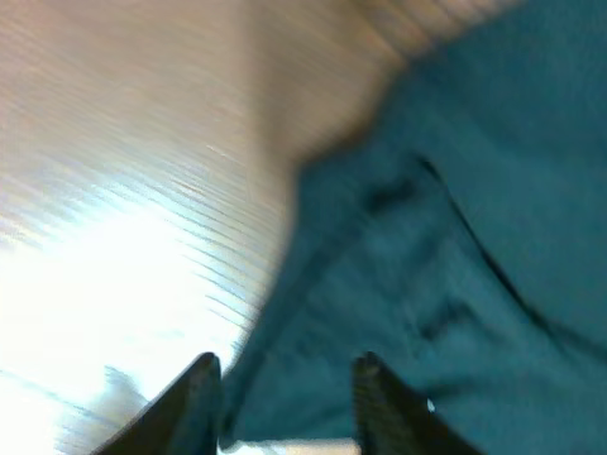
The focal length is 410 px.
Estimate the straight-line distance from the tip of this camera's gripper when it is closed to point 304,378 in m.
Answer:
0.169

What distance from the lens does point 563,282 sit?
0.898ft

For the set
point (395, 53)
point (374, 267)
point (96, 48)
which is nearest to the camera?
point (96, 48)

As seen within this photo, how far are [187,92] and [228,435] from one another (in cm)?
20.3

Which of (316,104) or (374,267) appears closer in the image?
(316,104)

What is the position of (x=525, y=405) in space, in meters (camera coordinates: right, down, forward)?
(0.154, 0.124, 0.289)

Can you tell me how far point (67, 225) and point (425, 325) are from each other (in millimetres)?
216

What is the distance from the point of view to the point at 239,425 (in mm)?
252

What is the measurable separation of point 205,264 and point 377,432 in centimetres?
16.9

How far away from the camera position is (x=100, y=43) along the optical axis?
19.8 centimetres

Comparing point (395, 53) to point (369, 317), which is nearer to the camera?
point (395, 53)

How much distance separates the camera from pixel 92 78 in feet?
0.657

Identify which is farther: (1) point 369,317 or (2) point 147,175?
(1) point 369,317

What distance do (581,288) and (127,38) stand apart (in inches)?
12.34

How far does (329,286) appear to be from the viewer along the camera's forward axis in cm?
24.4

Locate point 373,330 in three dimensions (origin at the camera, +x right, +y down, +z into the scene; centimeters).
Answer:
(4.3, 6.3, 25.4)

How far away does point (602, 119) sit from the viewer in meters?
0.255

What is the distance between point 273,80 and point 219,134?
4.1 centimetres

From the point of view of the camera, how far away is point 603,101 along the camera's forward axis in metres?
0.253

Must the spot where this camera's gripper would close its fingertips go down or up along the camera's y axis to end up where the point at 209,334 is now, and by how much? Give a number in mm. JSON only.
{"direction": "down", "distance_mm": 29}

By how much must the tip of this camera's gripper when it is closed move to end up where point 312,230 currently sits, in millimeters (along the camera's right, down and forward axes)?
(10, -32, 141)

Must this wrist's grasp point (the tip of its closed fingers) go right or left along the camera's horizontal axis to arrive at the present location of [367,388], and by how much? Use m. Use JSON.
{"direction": "right", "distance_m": 0.017}

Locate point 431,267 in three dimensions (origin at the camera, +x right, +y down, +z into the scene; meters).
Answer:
(0.078, 0.024, 0.253)

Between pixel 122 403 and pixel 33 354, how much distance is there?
5.7 centimetres

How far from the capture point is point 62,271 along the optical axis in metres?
0.216

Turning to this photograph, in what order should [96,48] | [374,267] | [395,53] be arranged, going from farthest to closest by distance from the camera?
[374,267] → [395,53] → [96,48]

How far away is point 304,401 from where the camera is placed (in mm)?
256
